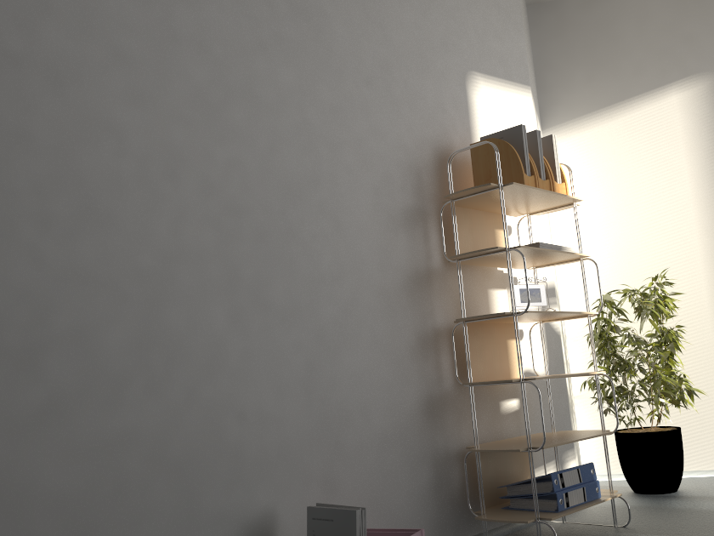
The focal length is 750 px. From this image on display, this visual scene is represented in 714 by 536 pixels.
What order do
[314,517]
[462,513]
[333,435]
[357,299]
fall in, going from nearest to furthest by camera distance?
[314,517]
[333,435]
[357,299]
[462,513]

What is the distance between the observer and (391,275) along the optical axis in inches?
115

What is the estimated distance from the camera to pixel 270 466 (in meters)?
2.37

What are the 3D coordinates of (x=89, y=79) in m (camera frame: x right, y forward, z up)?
(-0.76, 2.14, 0.53)

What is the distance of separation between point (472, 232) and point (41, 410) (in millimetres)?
1923

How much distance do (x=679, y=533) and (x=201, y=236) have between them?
213 cm

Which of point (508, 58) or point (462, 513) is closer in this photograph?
point (462, 513)

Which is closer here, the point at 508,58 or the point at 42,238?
the point at 42,238

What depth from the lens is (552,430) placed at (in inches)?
131

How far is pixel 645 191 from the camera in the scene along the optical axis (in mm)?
4482

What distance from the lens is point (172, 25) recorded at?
93.4 inches

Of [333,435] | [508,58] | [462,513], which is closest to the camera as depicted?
[333,435]

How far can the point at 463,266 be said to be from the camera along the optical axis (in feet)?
10.7

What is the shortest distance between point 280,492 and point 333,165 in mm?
1166

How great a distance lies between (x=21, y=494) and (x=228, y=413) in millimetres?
623

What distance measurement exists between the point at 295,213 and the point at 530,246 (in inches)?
40.7

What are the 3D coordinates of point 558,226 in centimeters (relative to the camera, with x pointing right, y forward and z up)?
(124, 462, 25)

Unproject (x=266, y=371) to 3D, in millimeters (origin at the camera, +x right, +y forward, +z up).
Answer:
(-288, 2420, -329)

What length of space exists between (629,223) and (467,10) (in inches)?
67.3

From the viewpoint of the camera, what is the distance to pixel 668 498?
3.61 metres

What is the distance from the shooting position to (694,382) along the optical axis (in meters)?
4.28

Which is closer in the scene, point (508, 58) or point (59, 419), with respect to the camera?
point (59, 419)

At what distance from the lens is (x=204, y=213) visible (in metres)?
2.35
